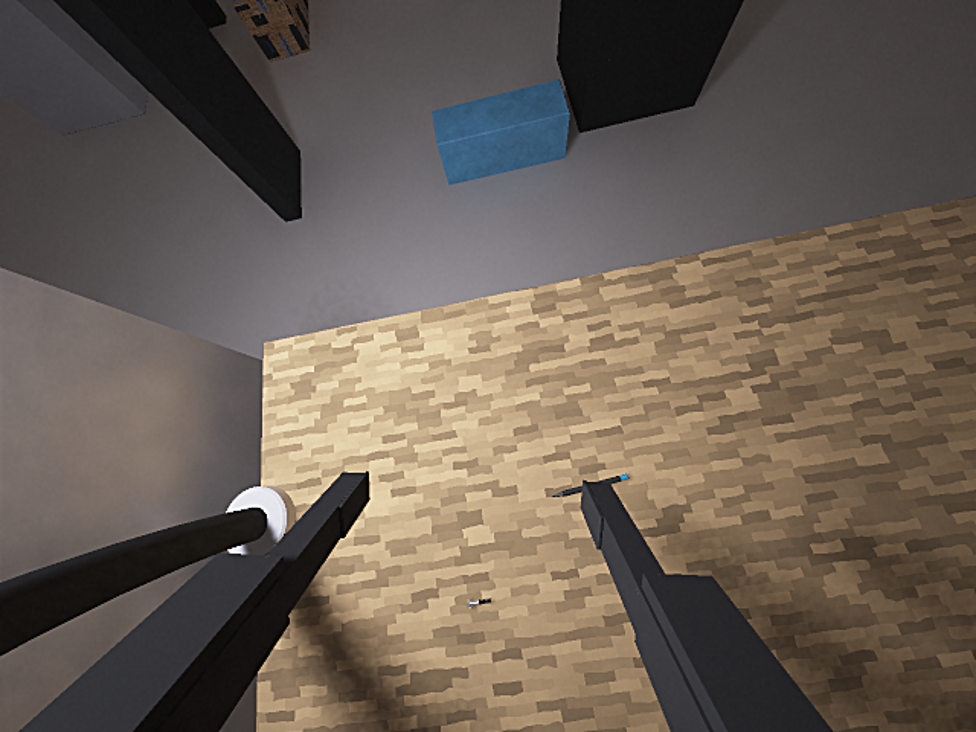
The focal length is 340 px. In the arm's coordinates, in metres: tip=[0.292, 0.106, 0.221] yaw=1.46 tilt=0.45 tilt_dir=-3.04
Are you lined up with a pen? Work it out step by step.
Pen: at (577, 490)
Where the gripper would land: (507, 468)
Offset right in the image ≈ 0.086 m
Offset up in the image ≈ -0.022 m
Image right, in the arm's axes = (cos(yaw), sin(yaw)) = (cos(1.46), sin(1.46)) = (0.111, 0.994)
Image up, in the arm's axes = (-sin(yaw), cos(yaw)) = (-0.994, 0.111)
Move = offset right × image right + offset up × image up = 0.086 × (0.111, 0.994) + (-0.022) × (-0.994, 0.111) = (0.031, 0.083) m
Goal = tip + move = (0.292, 0.106) + (0.031, 0.083) = (0.323, 0.189) m
Length of the move = √(0.031² + 0.083²) = 0.089 m
Lined up (within 0.02 m)? 0.089 ≥ 0.02, so no
